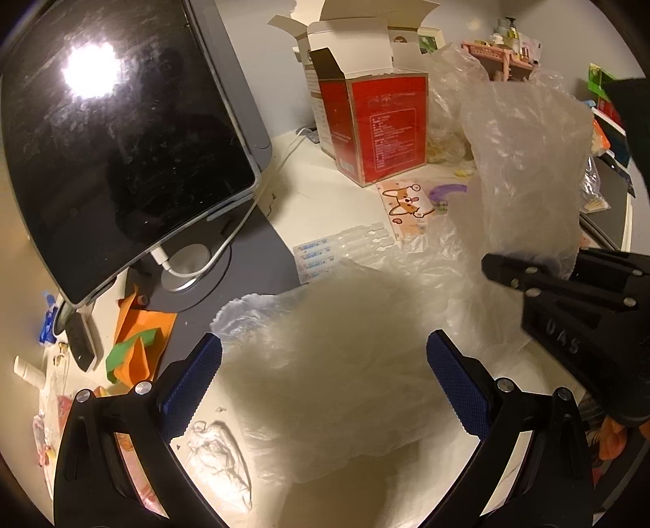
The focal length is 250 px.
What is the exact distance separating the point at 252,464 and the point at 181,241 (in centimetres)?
25.5

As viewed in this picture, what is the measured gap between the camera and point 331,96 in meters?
0.229

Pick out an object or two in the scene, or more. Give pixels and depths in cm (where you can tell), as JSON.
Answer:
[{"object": "dark tablet", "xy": [113, 134]}, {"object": "corgi sticker sheet", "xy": [410, 207], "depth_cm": 24.3}, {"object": "small crumpled white scrap", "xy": [219, 459], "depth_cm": 11.9}, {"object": "cream bench", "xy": [293, 171], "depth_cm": 34.3}, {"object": "opened red box", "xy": [377, 126], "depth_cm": 23.4}]

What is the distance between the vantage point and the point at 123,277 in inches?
10.45

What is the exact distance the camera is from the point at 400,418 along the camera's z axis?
0.408 feet

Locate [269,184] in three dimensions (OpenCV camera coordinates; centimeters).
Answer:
(-7.5, -11.1, 33.0)

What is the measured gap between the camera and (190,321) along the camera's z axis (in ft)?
0.647

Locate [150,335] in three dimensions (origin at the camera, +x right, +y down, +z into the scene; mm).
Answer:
(-152, 64, 176)

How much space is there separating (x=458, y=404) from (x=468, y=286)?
0.123 meters

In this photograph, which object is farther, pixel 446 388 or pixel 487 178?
pixel 487 178

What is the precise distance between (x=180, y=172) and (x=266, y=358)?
0.152m

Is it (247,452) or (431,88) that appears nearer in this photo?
(247,452)

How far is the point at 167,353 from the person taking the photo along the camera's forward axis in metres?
0.178

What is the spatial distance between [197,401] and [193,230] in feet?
0.834

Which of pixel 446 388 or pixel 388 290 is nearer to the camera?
pixel 446 388

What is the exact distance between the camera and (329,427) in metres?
0.129

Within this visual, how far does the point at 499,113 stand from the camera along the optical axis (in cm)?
9.6

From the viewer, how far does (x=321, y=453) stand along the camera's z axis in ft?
0.388
